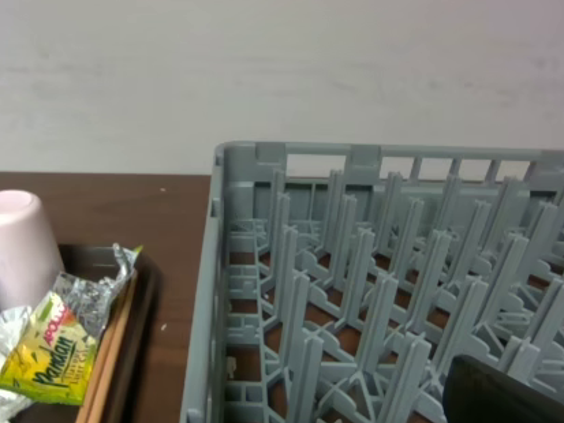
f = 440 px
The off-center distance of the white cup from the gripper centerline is 6.2 inches to the left.
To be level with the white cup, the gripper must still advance 8.9 inches.
